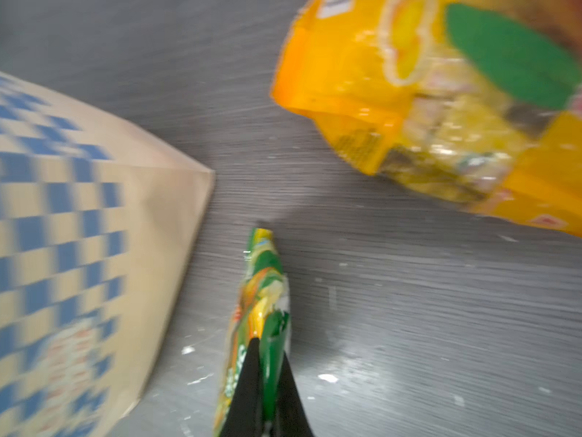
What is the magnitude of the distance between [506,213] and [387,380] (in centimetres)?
11.5

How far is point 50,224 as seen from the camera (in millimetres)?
101

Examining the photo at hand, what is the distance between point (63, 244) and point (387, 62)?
0.550ft

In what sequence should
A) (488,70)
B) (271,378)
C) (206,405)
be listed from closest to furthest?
(271,378)
(488,70)
(206,405)

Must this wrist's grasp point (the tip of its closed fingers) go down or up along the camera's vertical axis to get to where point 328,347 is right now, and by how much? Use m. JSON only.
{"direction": "down", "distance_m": 0.035}

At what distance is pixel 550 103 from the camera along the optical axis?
0.307 ft

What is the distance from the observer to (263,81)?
7.70 inches

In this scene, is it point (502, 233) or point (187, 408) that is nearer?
point (502, 233)

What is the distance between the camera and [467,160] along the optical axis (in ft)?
0.36

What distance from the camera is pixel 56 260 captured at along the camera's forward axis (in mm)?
107

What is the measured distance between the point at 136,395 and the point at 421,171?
0.971 ft

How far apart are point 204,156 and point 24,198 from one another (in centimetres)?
13.6

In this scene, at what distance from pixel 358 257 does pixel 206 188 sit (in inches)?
5.21

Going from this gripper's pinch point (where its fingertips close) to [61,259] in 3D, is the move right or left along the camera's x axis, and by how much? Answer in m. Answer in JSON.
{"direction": "left", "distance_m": 0.101}

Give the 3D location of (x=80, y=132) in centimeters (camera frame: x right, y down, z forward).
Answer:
(-11.0, -4.2, 12.2)

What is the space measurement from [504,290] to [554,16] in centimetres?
11.8

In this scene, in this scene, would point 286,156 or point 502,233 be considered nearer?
point 502,233

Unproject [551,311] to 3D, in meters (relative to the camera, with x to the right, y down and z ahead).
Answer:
(0.137, 0.046, 0.136)

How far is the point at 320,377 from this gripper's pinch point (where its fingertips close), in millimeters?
104

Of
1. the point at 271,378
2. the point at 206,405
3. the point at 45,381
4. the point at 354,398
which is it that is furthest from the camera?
the point at 206,405

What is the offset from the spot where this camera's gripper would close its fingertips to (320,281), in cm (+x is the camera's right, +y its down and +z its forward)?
(2.7, -0.9, 8.3)

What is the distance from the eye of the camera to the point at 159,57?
0.771ft

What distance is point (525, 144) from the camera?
0.10m

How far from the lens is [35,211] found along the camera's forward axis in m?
0.10

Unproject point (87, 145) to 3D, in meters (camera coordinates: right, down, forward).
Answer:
(-0.103, -0.035, 0.118)

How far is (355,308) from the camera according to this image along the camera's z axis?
0.17 meters
